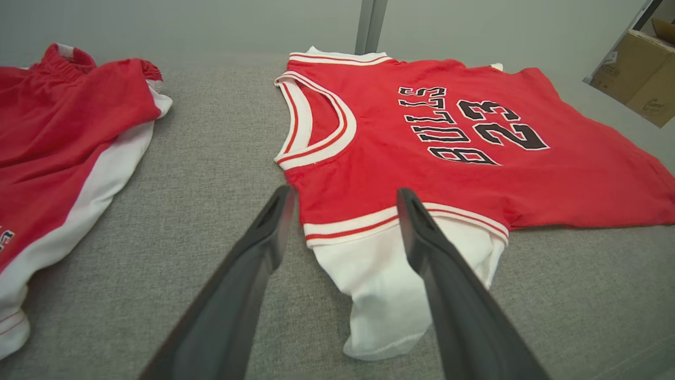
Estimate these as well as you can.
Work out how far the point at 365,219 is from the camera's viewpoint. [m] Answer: 0.177
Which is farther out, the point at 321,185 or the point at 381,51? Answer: point at 381,51
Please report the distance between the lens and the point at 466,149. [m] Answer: 0.247
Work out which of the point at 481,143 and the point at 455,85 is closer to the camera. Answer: point at 481,143
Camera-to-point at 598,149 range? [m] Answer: 0.277
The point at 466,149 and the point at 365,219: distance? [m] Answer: 0.139
